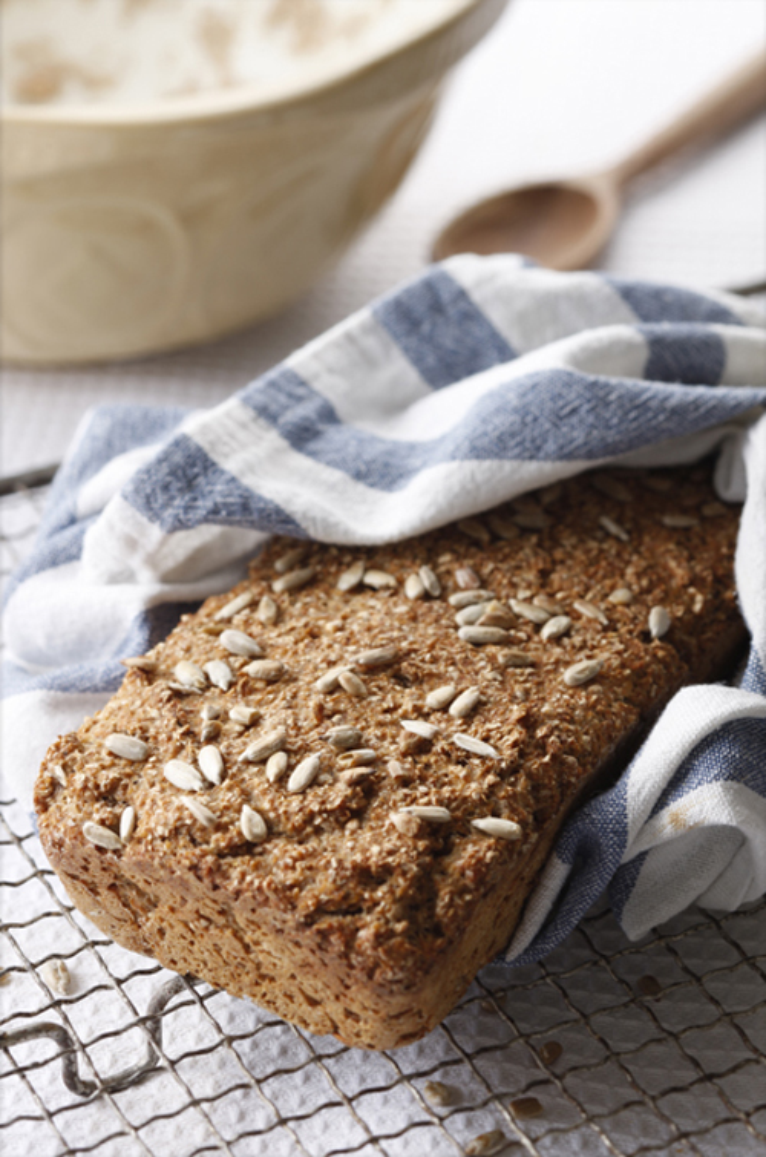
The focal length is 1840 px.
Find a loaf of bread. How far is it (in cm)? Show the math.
Pixel: (385, 744)
Edges: (103, 927), (734, 517)
Size in the image = √((734 − 103)² + (927 − 517)²) = 753 px
Physical size ≈ 18.5 cm
Distance from the camera = focal length × physical size / size in the image = 1840 × 18.5 / 753 = 45.2 cm
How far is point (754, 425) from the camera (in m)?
0.519
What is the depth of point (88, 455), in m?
0.571
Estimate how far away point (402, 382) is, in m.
0.563
